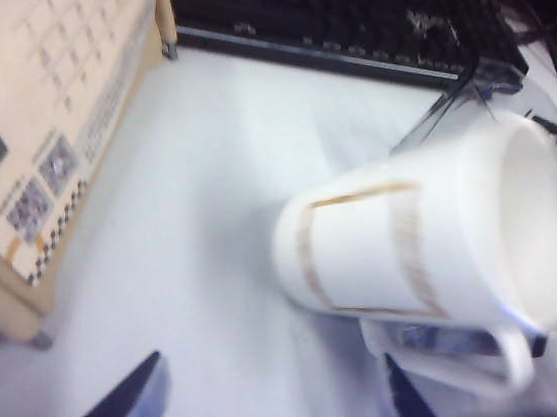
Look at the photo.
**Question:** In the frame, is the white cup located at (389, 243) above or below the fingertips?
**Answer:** Above

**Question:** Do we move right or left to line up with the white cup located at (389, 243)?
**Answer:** Right

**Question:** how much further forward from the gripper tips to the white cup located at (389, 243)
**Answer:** 0.06 m

